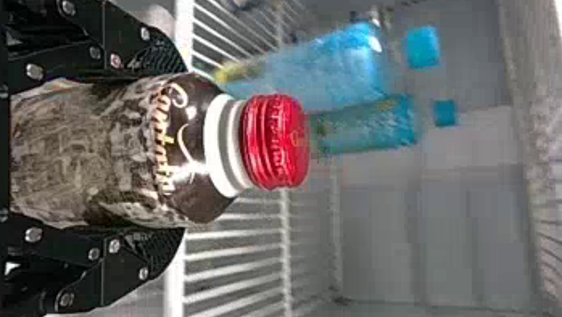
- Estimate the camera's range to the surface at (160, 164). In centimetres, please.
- 11.7 cm
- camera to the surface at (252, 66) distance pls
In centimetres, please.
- 31.7 cm
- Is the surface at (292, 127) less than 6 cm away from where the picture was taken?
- Nope
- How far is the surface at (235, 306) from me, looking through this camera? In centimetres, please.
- 34.3 cm
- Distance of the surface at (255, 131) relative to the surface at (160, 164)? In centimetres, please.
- 3.3 cm
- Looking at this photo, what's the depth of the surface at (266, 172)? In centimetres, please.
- 11.9 cm
